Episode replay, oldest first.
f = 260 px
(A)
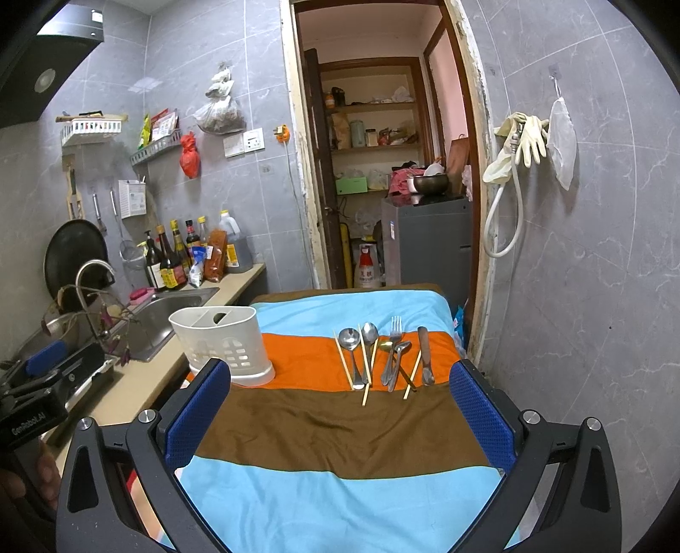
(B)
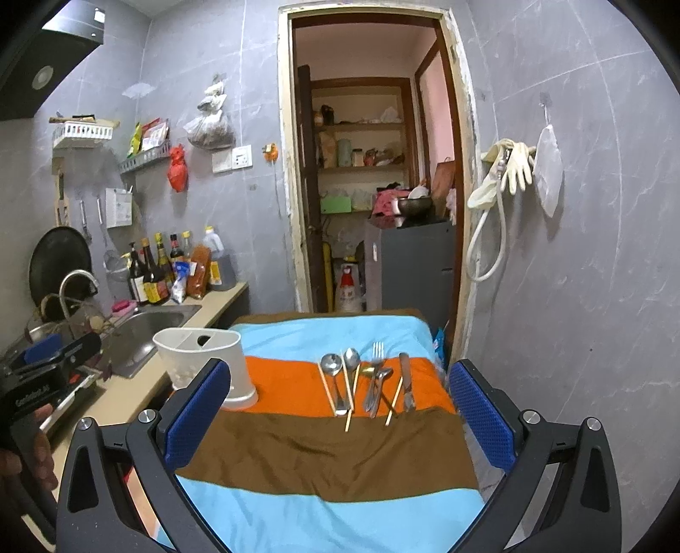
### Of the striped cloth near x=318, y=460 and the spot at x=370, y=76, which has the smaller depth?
The striped cloth near x=318, y=460

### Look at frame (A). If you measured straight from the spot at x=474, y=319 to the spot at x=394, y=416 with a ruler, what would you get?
39.7 inches

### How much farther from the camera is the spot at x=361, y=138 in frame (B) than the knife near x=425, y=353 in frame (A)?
62.7 inches

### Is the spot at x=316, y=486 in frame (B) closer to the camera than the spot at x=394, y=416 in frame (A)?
Yes

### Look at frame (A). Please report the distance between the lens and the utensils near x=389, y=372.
16.5 inches

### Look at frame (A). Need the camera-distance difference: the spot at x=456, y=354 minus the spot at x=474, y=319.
-27.6 inches

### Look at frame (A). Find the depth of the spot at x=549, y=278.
26.4 inches

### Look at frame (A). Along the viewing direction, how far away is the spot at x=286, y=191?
37.2 inches

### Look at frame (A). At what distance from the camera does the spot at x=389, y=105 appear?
71.0 inches

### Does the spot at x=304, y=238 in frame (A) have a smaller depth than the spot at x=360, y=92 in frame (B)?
Yes

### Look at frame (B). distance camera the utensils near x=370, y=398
16.5 inches

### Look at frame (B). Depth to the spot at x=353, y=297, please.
80.1 inches

